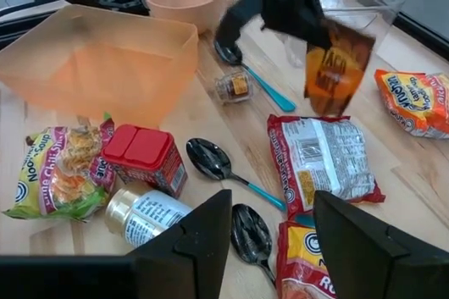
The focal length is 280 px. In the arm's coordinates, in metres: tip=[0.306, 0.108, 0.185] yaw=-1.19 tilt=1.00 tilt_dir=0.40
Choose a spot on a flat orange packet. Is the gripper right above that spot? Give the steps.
Flat orange packet: at (334, 72)
Spot straight below the gripper: (266, 294)
Gap right in the image: about 0.090 m
Gap up in the image: about 0.226 m
Image right, in the arm's axes = (cos(yaw), sin(yaw)) = (cos(-1.19), sin(-1.19)) = (0.372, -0.928)
Image up, in the arm's axes = (-sin(yaw), cos(yaw)) = (0.928, 0.372)
Move = gap right * image right + gap up * image up = 0.090 * (0.372, -0.928) + 0.226 * (0.928, 0.372) = (0.243, 0.001) m
Target = tip + move = (0.306, 0.108) + (0.243, 0.001) = (0.549, 0.109) m
Distance to move = sqrt(0.243^2 + 0.001^2) = 0.243 m
Lined up (within 0.02 m)? 0.243 >= 0.02, so no
